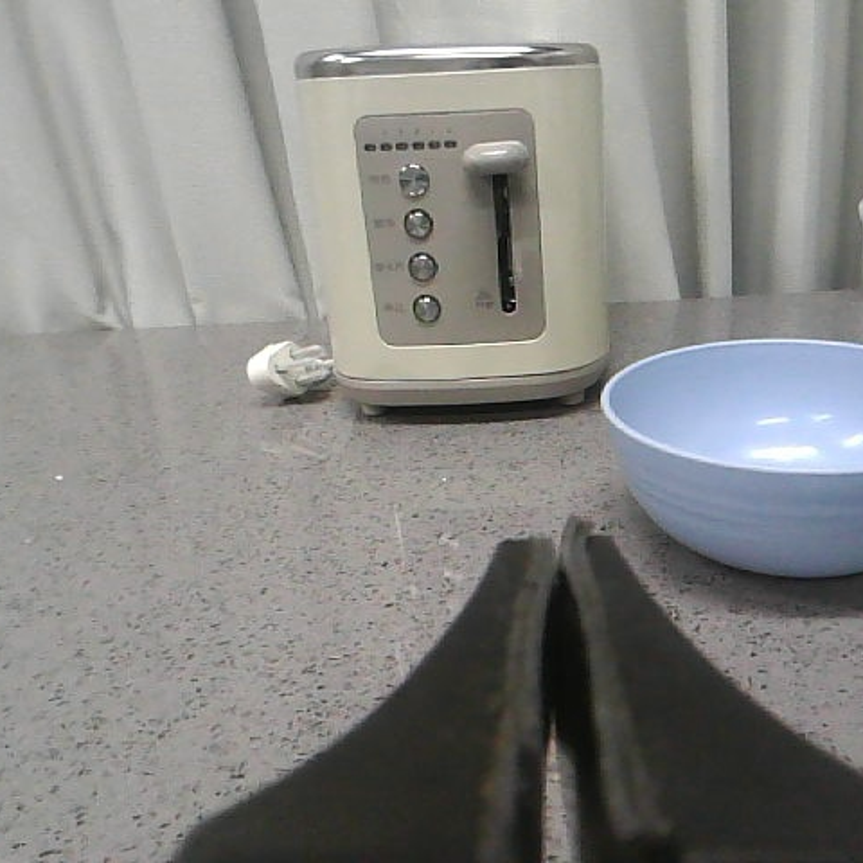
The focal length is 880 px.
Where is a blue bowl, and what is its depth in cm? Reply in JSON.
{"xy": [797, 484], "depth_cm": 25.5}
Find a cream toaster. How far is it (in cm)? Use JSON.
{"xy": [457, 175], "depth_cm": 41.0}
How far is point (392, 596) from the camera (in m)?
0.306
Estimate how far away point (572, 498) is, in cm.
37.1
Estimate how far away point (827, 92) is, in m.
0.669
